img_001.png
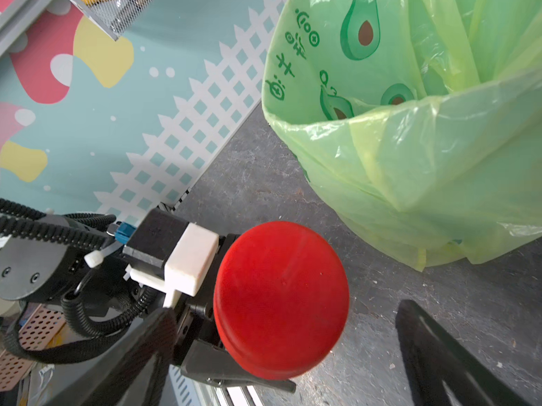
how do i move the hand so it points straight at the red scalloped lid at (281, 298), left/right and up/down Translate 0.001 metres left and 0.002 metres up.
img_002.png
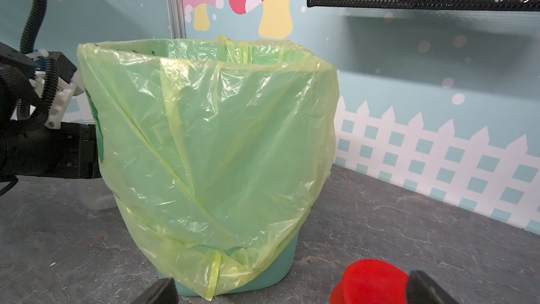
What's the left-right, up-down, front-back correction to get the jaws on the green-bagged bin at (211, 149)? That's 0.058 metres left, 0.018 metres up and 0.099 metres forward.
